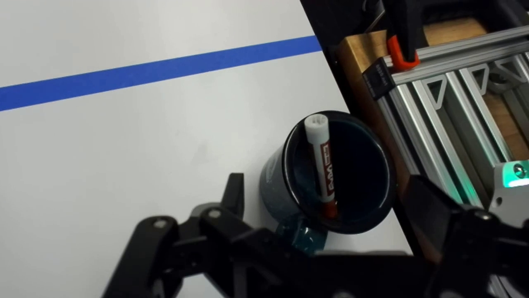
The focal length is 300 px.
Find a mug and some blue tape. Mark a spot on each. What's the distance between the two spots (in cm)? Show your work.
Mug: at (362, 162), depth ≈ 28.0 cm
Blue tape: at (32, 93), depth ≈ 28.7 cm
Offset in the image plane ≈ 31.7 cm
Depth offset = 28.7 - 28.0 = 0.7 cm
Total distance = √(offset in the image plane² + depth offset²) = √(31.7² + 0.7²) = 31.7 cm
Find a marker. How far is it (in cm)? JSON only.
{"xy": [316, 121], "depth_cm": 24.5}
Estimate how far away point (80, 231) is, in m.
0.264
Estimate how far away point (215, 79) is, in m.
0.342
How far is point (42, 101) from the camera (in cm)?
28.8
